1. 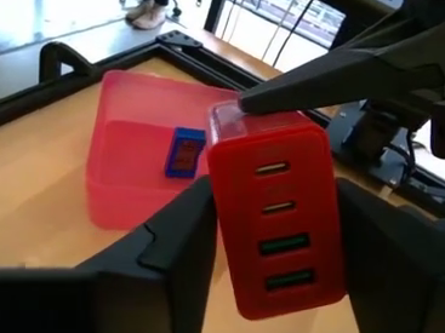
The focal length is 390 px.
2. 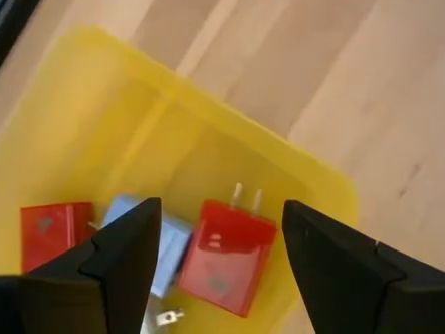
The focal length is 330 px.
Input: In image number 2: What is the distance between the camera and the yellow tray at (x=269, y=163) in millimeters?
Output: approximately 214 millimeters
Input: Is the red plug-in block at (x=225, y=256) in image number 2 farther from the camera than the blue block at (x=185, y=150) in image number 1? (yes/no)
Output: no
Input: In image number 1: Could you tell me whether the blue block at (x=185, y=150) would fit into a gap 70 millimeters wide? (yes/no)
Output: yes
